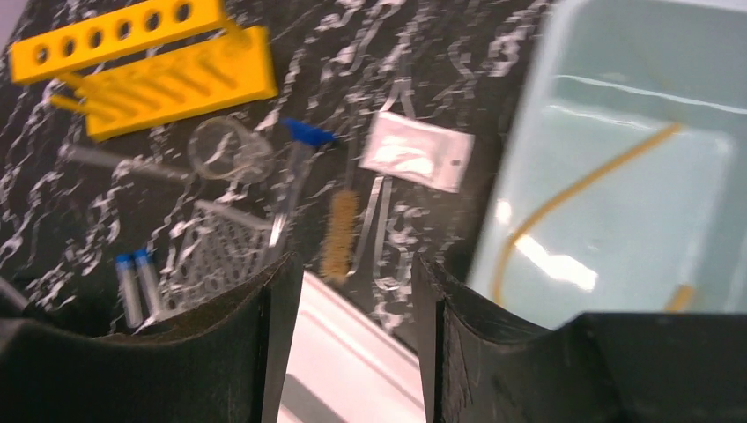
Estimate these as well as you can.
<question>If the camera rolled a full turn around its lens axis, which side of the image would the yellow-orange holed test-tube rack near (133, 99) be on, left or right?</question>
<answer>left</answer>
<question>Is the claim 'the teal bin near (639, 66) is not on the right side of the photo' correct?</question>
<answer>no</answer>
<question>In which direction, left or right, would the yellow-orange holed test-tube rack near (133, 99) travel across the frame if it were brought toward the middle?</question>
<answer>right</answer>
